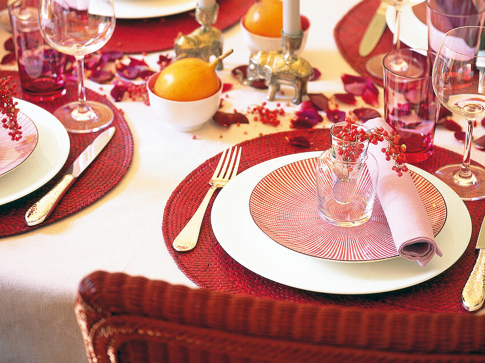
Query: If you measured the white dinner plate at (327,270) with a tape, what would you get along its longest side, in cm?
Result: 25 centimeters
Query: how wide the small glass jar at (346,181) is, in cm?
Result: 6 centimeters
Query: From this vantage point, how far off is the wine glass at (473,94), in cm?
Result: 108 centimeters
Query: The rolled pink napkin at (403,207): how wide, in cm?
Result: 4 centimeters
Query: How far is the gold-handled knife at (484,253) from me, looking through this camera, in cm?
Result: 99 centimeters
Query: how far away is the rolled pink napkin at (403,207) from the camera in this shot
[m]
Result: 0.98 meters
